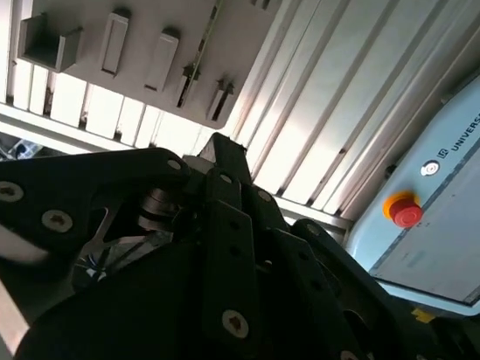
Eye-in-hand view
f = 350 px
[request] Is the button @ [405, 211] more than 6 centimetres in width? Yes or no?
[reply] No.
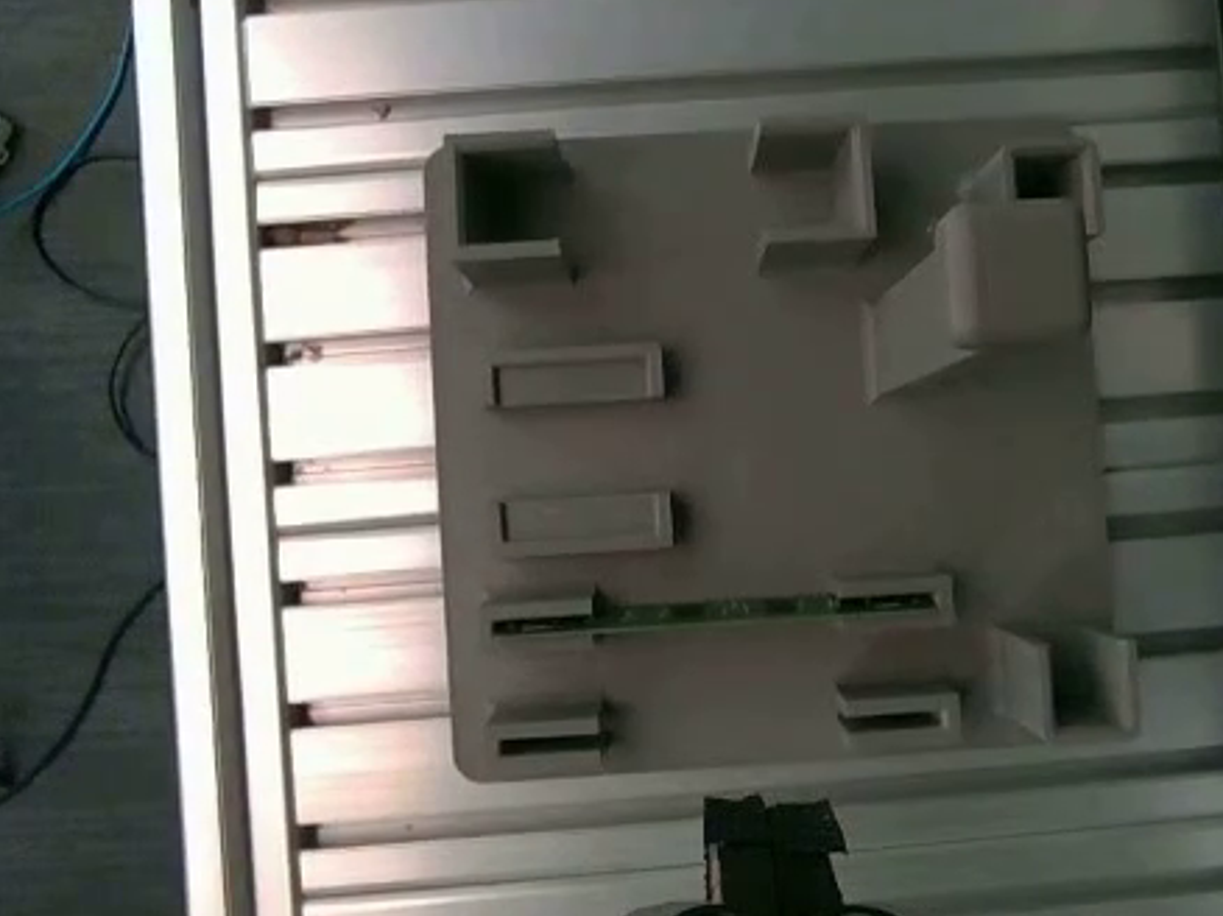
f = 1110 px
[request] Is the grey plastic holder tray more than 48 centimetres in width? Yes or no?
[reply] No.
